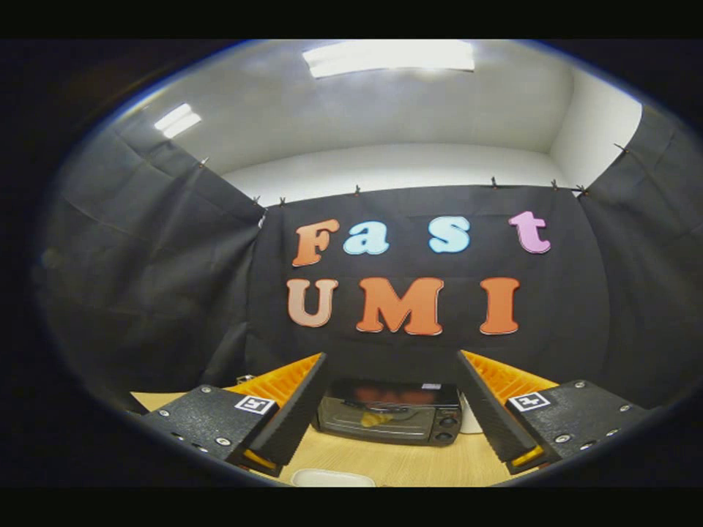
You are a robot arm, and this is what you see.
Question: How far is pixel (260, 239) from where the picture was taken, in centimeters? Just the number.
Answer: 117.5

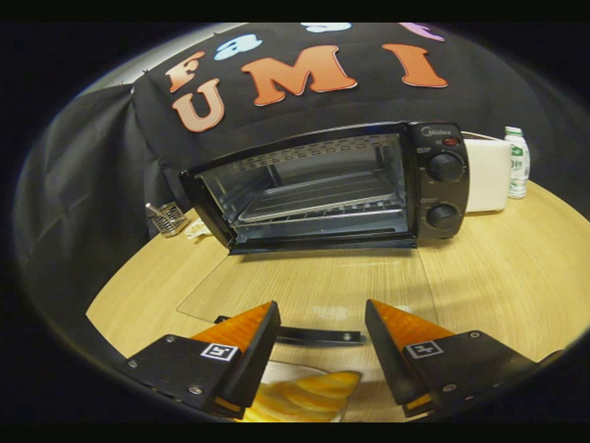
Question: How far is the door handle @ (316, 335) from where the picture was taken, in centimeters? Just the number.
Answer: 16.1

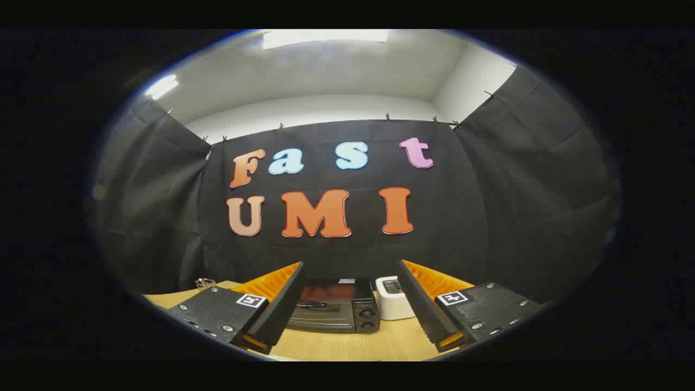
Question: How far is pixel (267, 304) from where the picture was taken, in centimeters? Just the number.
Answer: 7.3

